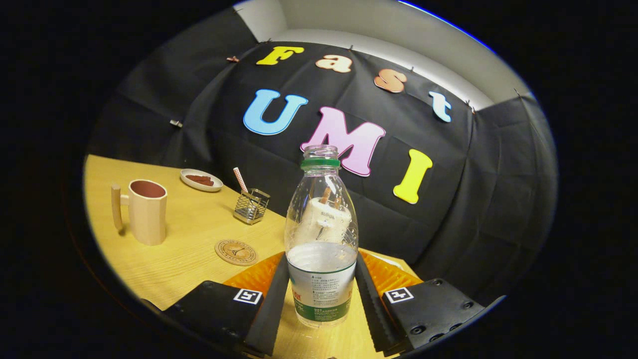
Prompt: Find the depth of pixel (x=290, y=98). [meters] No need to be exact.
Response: 0.77 meters

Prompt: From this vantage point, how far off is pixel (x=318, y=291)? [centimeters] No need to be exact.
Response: 10 centimeters

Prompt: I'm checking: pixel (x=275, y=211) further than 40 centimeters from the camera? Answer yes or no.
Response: yes

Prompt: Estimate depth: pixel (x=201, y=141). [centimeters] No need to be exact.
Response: 79 centimeters

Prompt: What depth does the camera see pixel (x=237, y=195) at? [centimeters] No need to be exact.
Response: 63 centimeters

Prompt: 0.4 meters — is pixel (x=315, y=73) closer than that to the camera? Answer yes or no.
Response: no

